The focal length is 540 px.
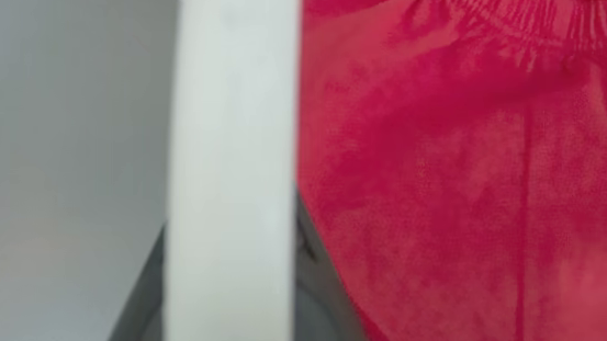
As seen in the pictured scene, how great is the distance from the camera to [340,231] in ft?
0.442

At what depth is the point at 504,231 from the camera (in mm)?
129

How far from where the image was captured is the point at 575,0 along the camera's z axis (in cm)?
15.3

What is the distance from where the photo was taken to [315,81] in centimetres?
13.8

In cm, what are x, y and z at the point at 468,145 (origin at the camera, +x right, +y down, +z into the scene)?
(3.9, -0.6, 13.6)

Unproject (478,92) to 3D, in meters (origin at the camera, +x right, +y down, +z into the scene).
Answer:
(0.043, -0.020, 0.144)

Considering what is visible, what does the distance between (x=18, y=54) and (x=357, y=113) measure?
128 mm

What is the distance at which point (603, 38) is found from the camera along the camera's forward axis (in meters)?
0.150

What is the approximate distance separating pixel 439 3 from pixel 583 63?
39mm

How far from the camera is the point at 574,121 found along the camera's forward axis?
13.6 cm

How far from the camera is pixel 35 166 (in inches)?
7.27

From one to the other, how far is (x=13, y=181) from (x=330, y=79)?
0.125m

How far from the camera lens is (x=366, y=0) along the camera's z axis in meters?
0.147

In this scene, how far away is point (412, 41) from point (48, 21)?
0.128m

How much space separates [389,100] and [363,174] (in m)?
0.021

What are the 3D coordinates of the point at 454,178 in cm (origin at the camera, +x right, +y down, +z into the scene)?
(3.5, 0.2, 13.3)

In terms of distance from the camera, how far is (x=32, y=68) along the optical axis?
0.183 meters

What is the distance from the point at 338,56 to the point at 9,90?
12.4 centimetres
